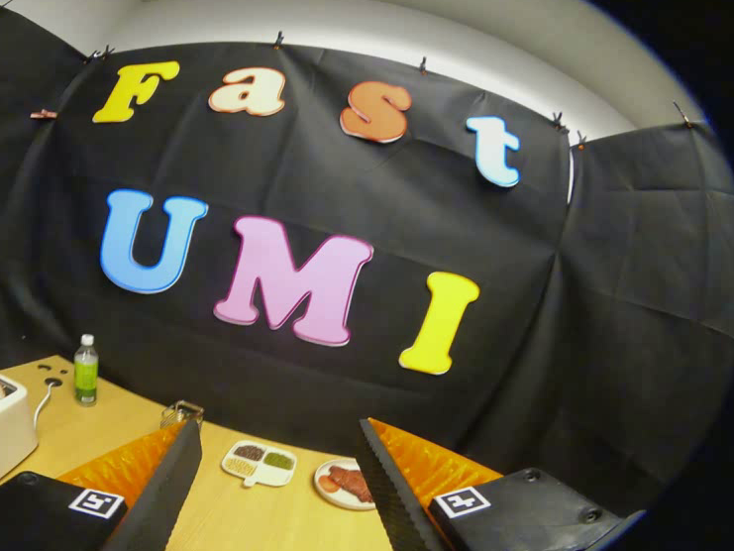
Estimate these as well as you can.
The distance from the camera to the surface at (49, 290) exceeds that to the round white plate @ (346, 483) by 4.0 in.
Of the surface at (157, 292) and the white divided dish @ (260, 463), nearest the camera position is the white divided dish @ (260, 463).
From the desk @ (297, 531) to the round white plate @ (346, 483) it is 7.5 in.
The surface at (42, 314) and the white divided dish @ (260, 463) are 36.3 in apart.
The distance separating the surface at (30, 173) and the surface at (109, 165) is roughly 16.5 in.
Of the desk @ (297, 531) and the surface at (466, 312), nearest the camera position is the desk @ (297, 531).
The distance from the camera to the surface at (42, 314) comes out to 26.2 in.
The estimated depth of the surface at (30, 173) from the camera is 24.7 in.
